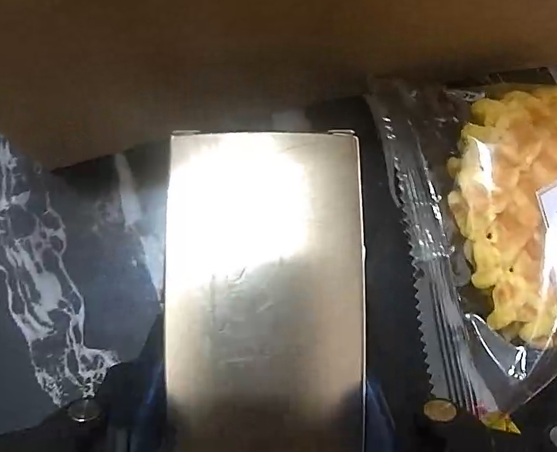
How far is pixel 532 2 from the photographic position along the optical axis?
8.5cm

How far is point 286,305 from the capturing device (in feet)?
0.301

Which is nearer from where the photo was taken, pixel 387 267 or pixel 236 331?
pixel 236 331

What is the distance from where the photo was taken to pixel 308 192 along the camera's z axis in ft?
0.316

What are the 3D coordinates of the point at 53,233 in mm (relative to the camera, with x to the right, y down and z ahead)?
(-72, 3, 127)

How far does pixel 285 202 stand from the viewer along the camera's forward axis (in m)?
0.095

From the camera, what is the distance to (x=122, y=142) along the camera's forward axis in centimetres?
12.4

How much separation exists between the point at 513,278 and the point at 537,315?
0.047 feet

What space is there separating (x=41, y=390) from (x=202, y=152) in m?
0.093

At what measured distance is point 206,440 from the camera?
0.284ft

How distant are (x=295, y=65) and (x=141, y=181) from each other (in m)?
0.061

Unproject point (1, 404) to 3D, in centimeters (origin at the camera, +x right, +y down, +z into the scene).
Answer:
(-9.1, 6.1, 11.6)

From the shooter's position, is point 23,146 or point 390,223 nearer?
point 23,146

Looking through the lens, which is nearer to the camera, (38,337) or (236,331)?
(236,331)

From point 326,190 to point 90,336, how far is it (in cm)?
8.4

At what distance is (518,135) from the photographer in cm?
11.3

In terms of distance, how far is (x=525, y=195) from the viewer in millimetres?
109
